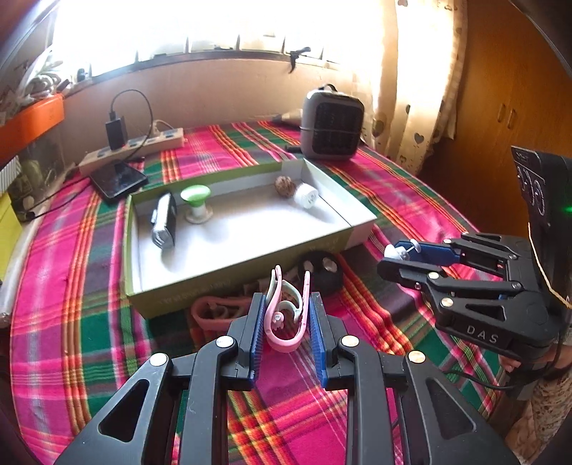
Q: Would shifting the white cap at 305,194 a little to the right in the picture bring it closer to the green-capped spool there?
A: no
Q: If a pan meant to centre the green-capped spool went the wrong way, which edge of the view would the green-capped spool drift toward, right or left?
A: left
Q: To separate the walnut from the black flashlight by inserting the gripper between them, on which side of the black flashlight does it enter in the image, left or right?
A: right
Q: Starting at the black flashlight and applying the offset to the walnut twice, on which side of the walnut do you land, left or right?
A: right
